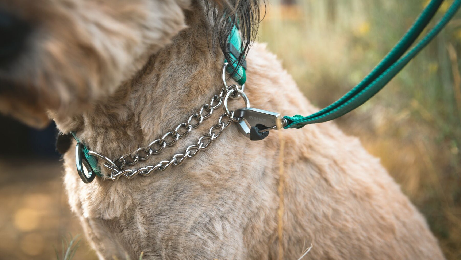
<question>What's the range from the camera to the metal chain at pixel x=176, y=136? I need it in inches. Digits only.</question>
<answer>17.2</answer>
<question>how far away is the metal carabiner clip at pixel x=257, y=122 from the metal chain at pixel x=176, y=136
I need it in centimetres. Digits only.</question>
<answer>7.8</answer>
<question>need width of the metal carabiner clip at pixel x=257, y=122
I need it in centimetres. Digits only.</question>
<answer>2.9</answer>
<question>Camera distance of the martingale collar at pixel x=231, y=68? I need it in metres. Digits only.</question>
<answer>0.444</answer>
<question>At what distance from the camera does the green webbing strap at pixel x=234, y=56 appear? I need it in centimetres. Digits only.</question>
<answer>43.9</answer>
